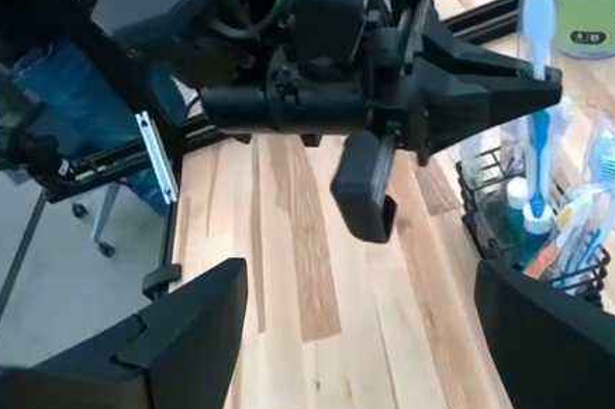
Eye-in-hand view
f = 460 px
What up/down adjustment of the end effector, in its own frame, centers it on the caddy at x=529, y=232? It's 0.113 meters down in the gripper's frame.
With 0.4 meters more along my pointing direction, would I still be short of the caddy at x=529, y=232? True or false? false
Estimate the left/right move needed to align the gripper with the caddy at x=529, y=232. Something like 0.176 meters to the right.
